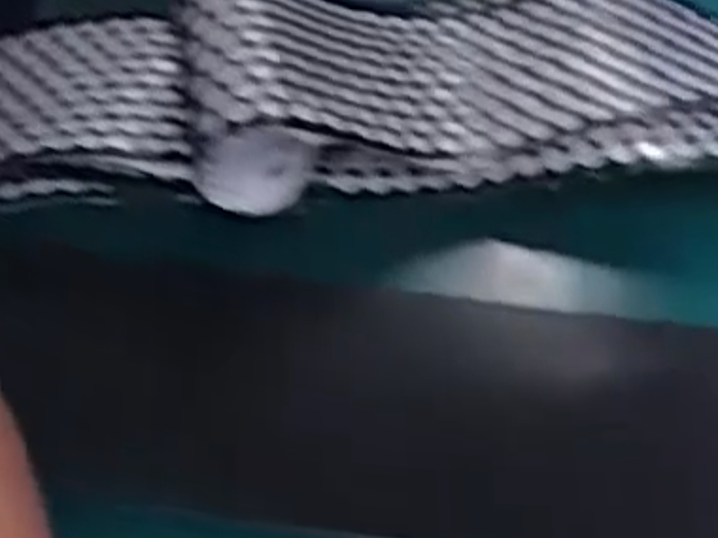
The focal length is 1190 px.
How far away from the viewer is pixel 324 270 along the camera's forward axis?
43.7cm

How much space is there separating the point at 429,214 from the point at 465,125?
0.038m

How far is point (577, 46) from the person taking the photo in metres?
0.471

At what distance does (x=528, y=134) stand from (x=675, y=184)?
6.3cm

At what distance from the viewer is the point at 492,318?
1.356ft

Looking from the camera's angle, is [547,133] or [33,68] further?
[33,68]

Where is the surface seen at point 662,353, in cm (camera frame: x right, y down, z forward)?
(10.5, 2.9, 40.4)

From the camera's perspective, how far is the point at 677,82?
1.461 ft

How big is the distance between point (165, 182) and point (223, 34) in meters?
0.060

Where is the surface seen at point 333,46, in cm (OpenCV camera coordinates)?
(-1.0, -8.8, 47.0)

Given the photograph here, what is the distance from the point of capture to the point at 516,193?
438mm

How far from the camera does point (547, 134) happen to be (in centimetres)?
44.5

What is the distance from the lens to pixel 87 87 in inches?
19.03

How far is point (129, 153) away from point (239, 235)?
5.6 centimetres

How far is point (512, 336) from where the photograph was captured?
417 millimetres

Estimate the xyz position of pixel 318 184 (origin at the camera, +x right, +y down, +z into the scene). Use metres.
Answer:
(-0.015, -0.032, 0.455)

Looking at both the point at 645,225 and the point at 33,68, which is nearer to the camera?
the point at 645,225

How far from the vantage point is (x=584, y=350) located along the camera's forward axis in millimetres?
412

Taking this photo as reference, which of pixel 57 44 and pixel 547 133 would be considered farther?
pixel 57 44

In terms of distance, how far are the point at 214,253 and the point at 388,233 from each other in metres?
0.066

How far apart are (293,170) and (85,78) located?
4.03 inches
